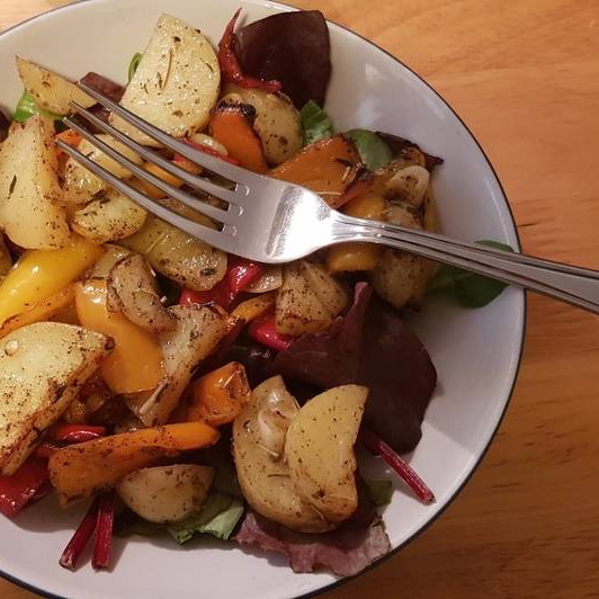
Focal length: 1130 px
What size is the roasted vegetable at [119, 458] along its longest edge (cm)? Roughly 5.3cm
